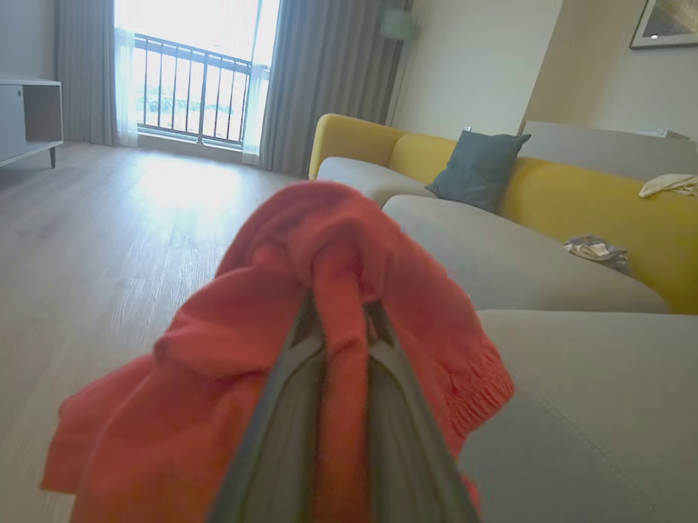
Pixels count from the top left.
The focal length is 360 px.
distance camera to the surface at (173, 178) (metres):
2.4
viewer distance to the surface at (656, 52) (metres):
1.6
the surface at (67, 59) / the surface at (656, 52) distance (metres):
3.8
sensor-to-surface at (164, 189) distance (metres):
2.1
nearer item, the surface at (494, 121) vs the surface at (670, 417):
surface at (670, 417)
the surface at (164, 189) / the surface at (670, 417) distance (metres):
2.3
